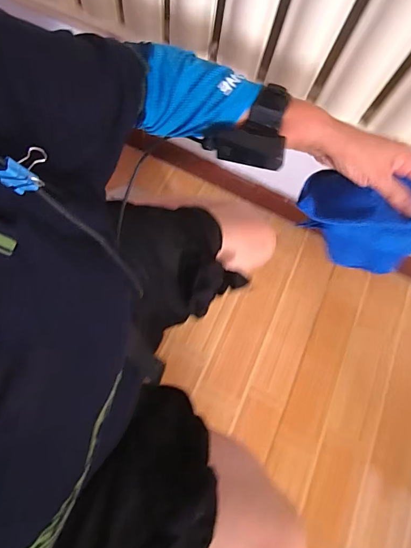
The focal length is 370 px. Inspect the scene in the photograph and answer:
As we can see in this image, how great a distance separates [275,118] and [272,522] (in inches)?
18.28

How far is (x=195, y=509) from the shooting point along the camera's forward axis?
1.540 feet

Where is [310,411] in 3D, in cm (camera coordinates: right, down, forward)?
(23.5, 28.5, 95.5)

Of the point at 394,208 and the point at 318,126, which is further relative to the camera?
the point at 394,208

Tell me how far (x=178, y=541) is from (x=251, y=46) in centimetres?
59.7

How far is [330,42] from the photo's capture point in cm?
42.9

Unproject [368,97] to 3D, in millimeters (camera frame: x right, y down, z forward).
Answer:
(220, -242, 464)

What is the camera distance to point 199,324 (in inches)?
37.75

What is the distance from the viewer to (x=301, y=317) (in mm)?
999

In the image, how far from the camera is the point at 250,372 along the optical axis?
92.6 cm

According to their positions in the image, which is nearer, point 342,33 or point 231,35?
point 342,33

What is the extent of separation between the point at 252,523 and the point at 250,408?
41.2cm

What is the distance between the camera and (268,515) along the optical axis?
52.5cm

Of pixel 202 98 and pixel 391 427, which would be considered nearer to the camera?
pixel 202 98

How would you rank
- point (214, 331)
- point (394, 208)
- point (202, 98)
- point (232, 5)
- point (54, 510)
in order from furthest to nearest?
point (214, 331) > point (232, 5) > point (394, 208) > point (202, 98) > point (54, 510)

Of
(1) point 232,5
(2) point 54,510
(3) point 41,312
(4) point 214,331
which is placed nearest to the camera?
(3) point 41,312

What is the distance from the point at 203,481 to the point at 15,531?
9.88 inches

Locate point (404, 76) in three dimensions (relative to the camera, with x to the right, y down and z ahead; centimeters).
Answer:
(25.1, -25.2, 42.6)

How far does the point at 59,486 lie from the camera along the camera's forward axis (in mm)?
302

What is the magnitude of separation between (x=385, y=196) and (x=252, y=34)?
0.289 metres

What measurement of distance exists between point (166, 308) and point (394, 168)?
0.387 meters

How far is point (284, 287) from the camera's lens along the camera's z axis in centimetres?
96.8

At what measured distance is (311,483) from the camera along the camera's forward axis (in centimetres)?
94.1
